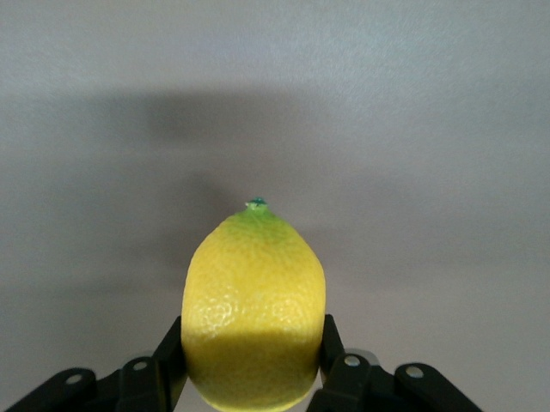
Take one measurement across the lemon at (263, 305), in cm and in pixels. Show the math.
Real size ≈ 5.5 cm
Edge pixels: (183, 300), (324, 310)
Size in pixels = sqrt((324 - 183)^2 + (310 - 300)^2) = 141 px
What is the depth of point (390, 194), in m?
0.224
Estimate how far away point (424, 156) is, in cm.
21.5
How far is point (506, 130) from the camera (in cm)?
20.9
